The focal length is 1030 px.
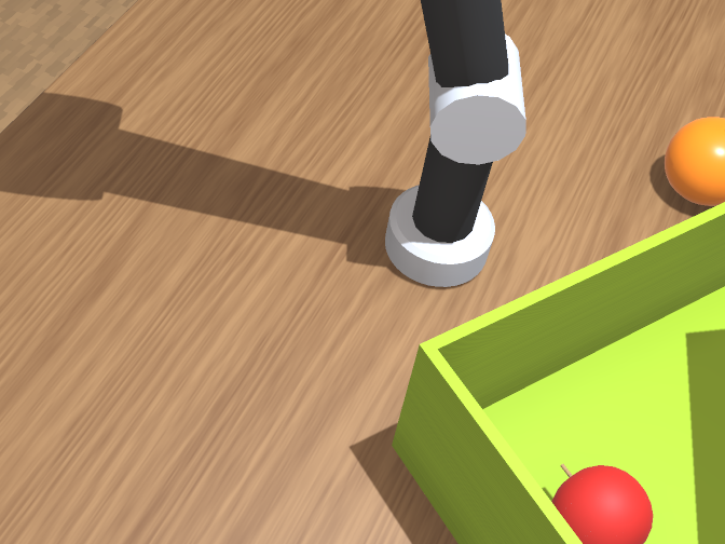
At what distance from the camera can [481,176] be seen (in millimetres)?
691

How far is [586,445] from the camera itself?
68.8 centimetres

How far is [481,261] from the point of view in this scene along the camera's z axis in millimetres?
753

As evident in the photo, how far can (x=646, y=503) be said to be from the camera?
609mm

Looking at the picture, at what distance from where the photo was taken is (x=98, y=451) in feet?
2.131

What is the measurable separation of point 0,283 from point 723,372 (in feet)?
1.690

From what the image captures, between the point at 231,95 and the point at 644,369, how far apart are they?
398 millimetres

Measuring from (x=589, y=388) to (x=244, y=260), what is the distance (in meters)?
0.262

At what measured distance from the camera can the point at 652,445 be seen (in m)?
0.694

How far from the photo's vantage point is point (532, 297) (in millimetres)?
610

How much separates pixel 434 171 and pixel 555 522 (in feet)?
0.864

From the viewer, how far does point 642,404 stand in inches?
28.06

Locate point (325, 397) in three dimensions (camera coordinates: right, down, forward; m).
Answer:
(-0.025, 0.085, 0.692)

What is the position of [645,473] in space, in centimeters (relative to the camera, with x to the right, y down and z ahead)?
(18.5, 13.2, 68.0)

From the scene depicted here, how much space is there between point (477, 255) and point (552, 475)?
0.540 ft

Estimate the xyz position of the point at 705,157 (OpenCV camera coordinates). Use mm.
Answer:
(261, -88, 792)

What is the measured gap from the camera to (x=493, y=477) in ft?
1.842
